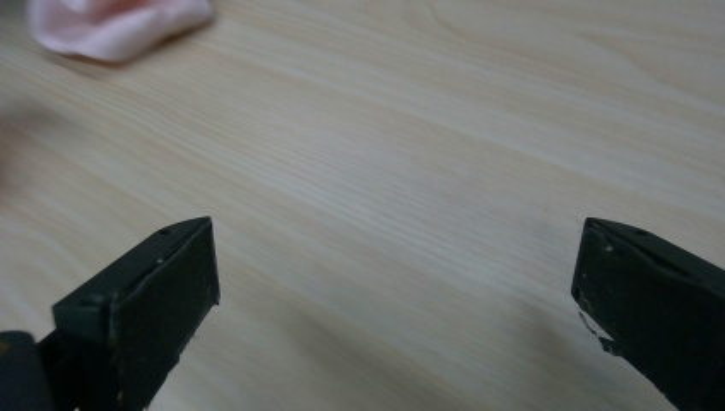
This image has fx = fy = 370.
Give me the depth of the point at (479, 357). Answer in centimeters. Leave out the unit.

10.4

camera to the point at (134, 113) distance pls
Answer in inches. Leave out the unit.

6.6

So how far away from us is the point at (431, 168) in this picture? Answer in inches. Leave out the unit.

5.3

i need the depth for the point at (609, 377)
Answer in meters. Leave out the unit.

0.098

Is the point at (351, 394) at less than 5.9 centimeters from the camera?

no

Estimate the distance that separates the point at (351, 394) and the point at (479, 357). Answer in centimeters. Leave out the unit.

3.7

